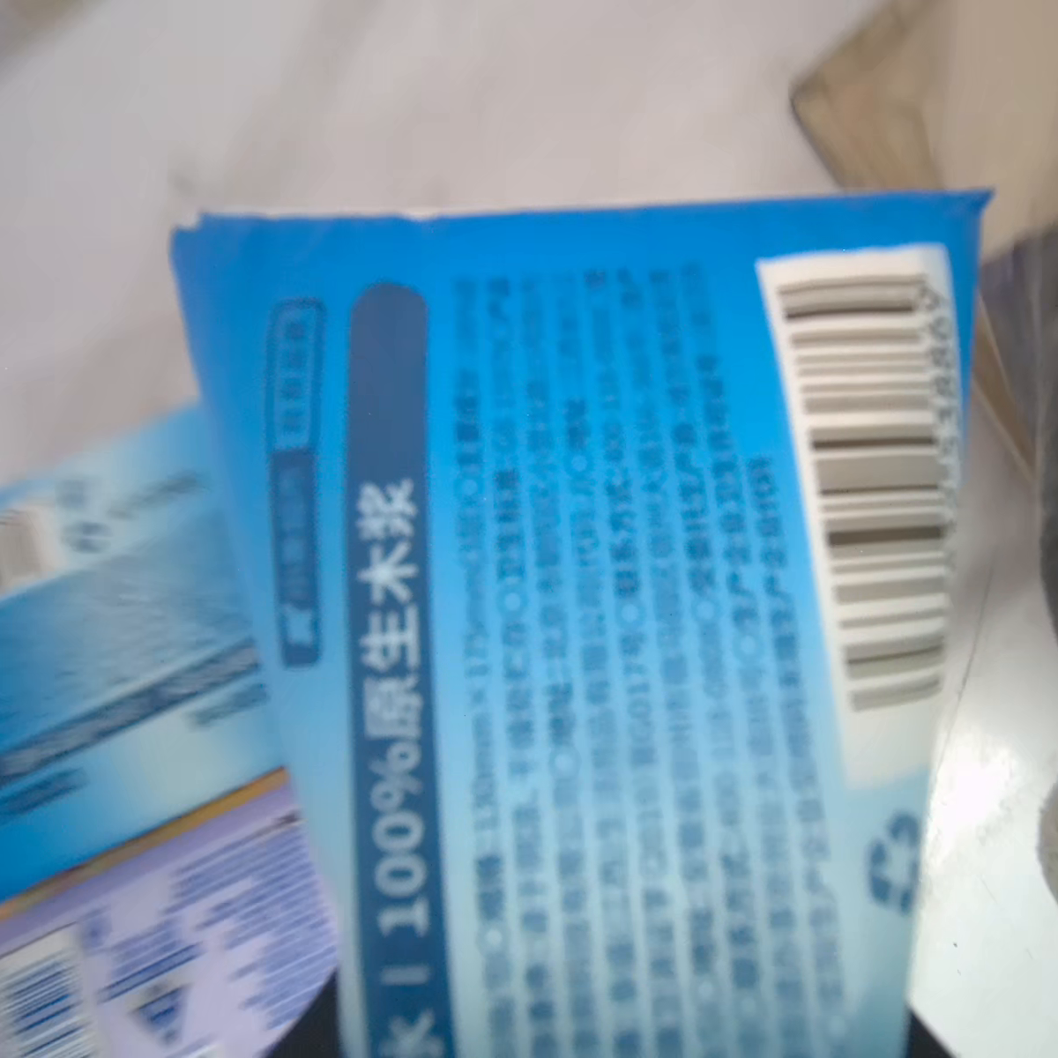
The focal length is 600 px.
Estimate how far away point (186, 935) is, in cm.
14.9
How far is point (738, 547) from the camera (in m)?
0.055
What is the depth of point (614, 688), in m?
0.052
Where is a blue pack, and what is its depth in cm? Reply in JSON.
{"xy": [51, 619], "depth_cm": 14.3}
